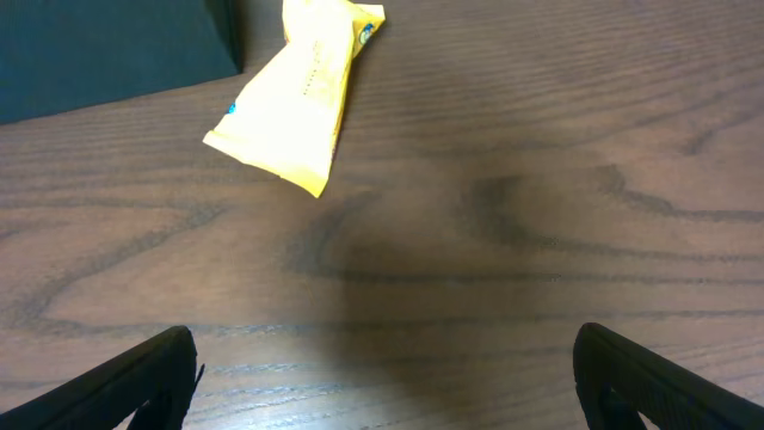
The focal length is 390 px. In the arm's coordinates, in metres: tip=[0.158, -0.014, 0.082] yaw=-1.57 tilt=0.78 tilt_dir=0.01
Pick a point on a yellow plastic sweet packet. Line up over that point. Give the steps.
Yellow plastic sweet packet: at (277, 131)
Going straight down, the gripper lands at: (380, 356)
Gap right in the image ≈ -0.055 m
Gap up in the image ≈ 0.110 m
Image right, in the arm's axes = (cos(yaw), sin(yaw)) = (cos(-1.57), sin(-1.57)) = (0.001, -1.000)
Image up, in the arm's axes = (-sin(yaw), cos(yaw)) = (1.000, 0.001)
Move = gap right · image right + gap up · image up = -0.055 · (0.001, -1.000) + 0.110 · (1.000, 0.001) = (0.110, 0.055) m
Target = tip + move = (0.158, -0.014) + (0.110, 0.055) = (0.268, 0.041) m
Length of the move = √(0.110² + 0.055²) = 0.123 m
Already lined up (within 0.02 m)? 0.123 ≥ 0.02, so no
